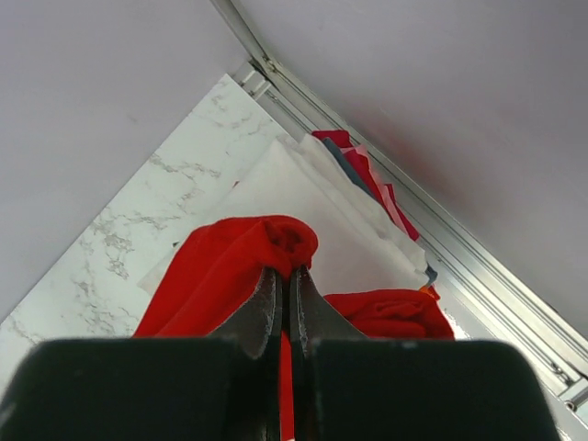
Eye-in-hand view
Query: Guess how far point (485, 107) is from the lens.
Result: approx. 0.214 metres
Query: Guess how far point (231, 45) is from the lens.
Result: approx. 0.576 metres
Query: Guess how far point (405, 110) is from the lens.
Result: approx. 0.314 metres
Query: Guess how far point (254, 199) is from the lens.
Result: approx. 0.389 metres
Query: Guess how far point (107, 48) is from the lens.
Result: approx. 0.453 metres
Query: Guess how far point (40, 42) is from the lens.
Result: approx. 0.400 metres
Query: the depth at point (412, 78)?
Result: approx. 0.255 metres
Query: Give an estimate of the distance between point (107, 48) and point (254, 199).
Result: approx. 0.283 metres
